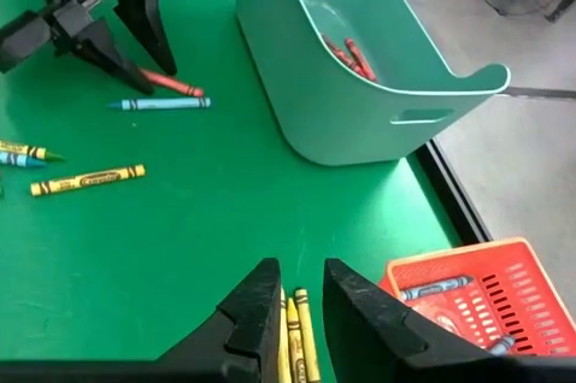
With only the camera's flash as light, would the yellow crayon at pixel (89, 180) receive less flash light than the thin orange-red crayon at pixel (354, 52)? -> No.
If the yellow crayon at pixel (89, 180) were mistakenly moved to exactly where the thin orange-red crayon at pixel (354, 52) is, would it shift to the left or right? -> Right.
Suppose the picture is mirrored top-to-bottom. Is the thin orange-red crayon at pixel (354, 52) then to the right or left of the yellow crayon at pixel (89, 180)? -> Right.
In a depth map coloured red for near and blue for far, would the thin orange-red crayon at pixel (354, 52) be bluer than the yellow crayon at pixel (89, 180)? -> Yes.
